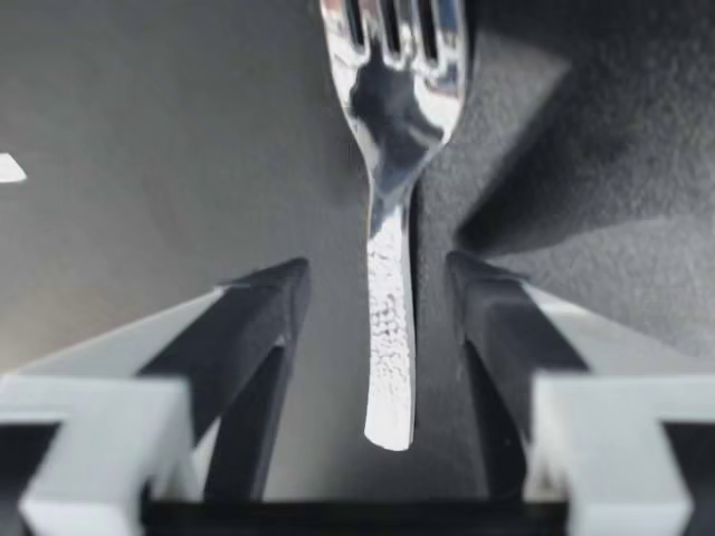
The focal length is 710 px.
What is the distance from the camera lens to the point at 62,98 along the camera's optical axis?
16.1 cm

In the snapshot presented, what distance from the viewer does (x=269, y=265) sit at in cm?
17.7

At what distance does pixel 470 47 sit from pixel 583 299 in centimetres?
5.9

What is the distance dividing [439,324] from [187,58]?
8.0cm

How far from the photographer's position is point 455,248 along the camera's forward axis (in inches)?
5.78

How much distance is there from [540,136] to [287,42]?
4.7 centimetres

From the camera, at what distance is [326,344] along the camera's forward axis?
19.3 centimetres

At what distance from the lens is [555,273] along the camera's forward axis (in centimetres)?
14.2

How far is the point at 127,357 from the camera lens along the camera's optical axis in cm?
7.5

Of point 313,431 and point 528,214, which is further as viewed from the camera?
point 313,431

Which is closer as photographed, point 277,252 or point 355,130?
point 355,130

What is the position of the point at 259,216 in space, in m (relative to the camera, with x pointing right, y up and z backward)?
(-0.022, 0.014, -0.164)

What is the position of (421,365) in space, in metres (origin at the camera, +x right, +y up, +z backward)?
(0.017, -0.022, -0.183)

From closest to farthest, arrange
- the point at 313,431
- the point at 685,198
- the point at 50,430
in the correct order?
1. the point at 50,430
2. the point at 685,198
3. the point at 313,431

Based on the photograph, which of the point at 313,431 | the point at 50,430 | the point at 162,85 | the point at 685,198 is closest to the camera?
the point at 50,430

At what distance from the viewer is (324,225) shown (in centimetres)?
15.8

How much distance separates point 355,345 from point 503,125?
0.273 ft

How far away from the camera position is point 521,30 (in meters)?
0.108

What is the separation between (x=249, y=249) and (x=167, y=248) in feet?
0.091

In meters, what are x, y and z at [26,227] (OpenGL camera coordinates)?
(-0.096, 0.015, -0.209)

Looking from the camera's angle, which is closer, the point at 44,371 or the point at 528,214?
the point at 44,371

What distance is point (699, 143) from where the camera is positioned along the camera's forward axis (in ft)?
0.362
